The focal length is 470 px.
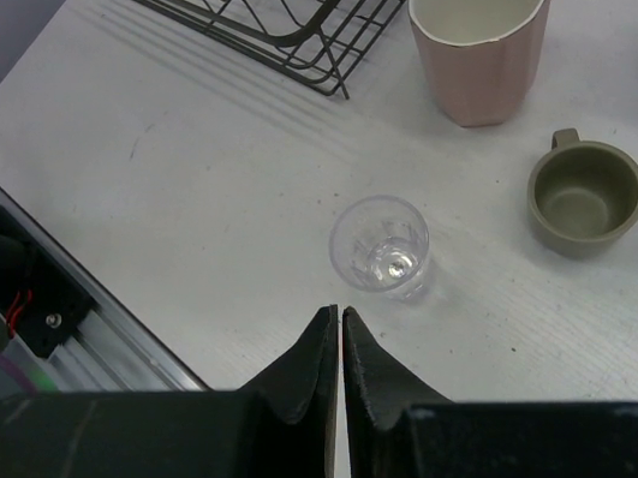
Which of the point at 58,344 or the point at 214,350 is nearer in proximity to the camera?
the point at 214,350

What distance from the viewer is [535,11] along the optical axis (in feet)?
0.850

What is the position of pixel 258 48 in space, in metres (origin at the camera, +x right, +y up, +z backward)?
(-0.056, 0.178, -0.450)

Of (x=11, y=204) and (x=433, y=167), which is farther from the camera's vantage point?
(x=11, y=204)

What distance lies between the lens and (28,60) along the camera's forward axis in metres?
0.603

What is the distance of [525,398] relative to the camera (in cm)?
29.6

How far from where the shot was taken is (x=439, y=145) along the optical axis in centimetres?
37.4

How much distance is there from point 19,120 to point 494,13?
0.531 m

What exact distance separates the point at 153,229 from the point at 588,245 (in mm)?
358

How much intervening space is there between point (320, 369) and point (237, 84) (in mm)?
422

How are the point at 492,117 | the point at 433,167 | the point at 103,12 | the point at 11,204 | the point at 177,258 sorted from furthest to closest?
the point at 103,12 → the point at 11,204 → the point at 177,258 → the point at 433,167 → the point at 492,117

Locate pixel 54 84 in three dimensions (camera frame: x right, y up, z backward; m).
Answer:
(-0.309, 0.180, -0.568)

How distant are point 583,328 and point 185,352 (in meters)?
0.300

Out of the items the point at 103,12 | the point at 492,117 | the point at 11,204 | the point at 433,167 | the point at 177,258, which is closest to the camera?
the point at 492,117

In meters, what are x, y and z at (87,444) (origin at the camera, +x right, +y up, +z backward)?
(-0.016, -0.014, -0.033)

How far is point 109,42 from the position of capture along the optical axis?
55.8cm

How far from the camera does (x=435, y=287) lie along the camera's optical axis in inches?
13.34

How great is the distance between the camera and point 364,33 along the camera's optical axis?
0.435 metres

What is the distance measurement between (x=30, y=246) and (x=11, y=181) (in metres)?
0.118

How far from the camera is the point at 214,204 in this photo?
43.0 cm

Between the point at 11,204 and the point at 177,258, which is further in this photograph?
the point at 11,204

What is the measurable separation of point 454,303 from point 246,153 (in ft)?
0.754

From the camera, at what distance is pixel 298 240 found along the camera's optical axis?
0.390 meters
